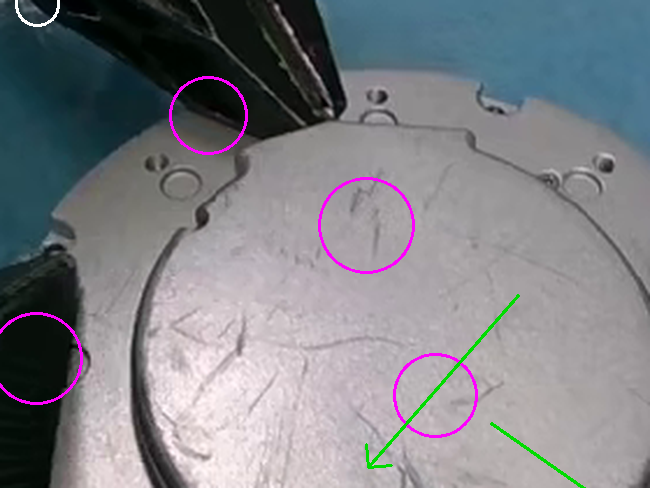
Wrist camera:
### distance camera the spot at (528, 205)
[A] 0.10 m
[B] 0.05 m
A

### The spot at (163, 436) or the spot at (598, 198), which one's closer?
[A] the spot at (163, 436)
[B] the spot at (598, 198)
A

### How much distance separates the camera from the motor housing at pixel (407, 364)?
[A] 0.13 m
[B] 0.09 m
B

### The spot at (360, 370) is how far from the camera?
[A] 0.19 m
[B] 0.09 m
B

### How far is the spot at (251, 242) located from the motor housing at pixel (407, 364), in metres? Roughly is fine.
0.02 m.

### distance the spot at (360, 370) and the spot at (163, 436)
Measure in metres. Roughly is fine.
0.02 m.

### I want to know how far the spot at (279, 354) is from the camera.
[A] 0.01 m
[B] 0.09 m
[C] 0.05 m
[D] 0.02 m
B

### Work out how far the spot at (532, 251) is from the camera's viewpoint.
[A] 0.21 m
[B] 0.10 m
B

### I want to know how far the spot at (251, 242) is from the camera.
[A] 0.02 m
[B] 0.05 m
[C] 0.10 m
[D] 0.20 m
C

